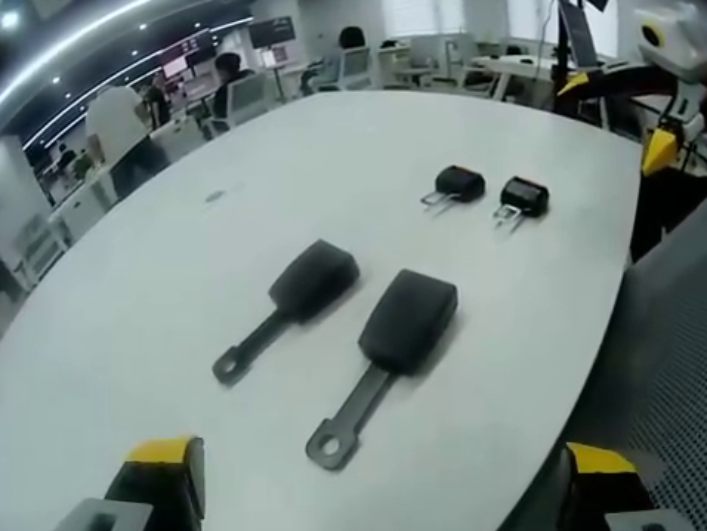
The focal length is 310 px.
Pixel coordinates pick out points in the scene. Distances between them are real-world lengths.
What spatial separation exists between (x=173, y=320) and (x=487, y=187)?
0.403m

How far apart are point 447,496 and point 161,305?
0.343m

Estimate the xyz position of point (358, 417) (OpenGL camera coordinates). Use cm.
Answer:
(0.2, -10.0, -19.0)

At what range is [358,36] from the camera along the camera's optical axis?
2.617 metres

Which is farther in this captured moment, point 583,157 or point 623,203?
point 583,157

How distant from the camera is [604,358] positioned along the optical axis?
0.190 metres

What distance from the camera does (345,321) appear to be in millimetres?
255

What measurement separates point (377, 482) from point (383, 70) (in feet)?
15.661

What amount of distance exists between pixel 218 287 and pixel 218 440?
17.0 cm

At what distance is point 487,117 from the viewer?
0.576m

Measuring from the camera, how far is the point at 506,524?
0.398 ft

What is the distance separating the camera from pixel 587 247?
0.261 meters

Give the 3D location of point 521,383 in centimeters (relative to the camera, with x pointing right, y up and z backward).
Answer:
(11.6, -8.0, -18.3)

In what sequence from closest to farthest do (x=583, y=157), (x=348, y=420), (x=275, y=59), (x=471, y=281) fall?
1. (x=348, y=420)
2. (x=471, y=281)
3. (x=583, y=157)
4. (x=275, y=59)

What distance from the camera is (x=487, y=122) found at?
55.4cm

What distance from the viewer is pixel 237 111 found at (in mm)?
2225

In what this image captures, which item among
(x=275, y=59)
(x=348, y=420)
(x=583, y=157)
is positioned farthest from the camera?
(x=275, y=59)

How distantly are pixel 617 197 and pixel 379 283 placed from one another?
1.191 feet

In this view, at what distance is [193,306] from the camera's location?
305 mm

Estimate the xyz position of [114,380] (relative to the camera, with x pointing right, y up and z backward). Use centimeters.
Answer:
(-25.9, -11.3, -24.6)

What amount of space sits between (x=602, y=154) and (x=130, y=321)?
0.775 meters

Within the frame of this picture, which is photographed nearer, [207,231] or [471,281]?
[471,281]
